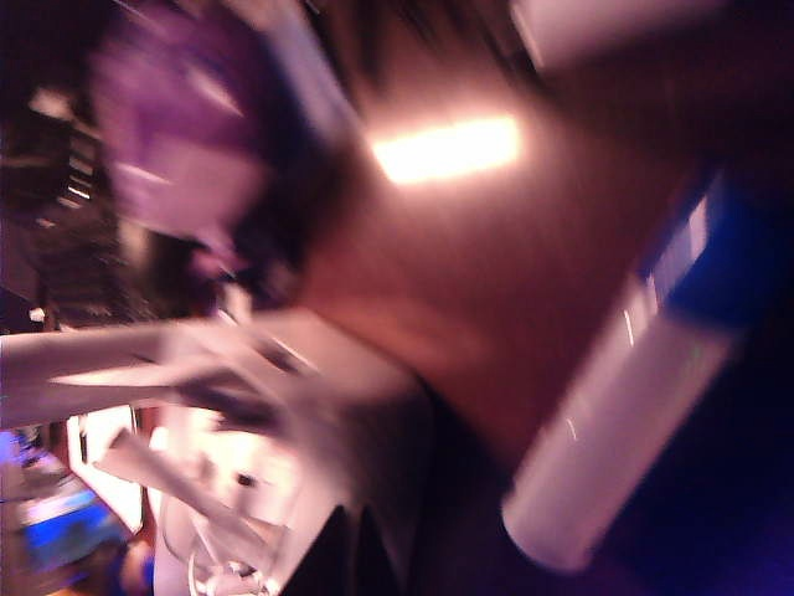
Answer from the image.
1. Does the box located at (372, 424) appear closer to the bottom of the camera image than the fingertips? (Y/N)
N
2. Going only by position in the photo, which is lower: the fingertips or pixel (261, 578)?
pixel (261, 578)
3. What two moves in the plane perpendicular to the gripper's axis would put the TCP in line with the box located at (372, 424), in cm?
left 0.9 / down 11.0
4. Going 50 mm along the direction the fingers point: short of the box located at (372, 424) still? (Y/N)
Y
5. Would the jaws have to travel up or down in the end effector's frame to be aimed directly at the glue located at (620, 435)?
down
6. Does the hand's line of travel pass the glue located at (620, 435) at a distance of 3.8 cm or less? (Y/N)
N
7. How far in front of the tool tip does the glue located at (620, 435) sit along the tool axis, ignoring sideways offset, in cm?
7.3
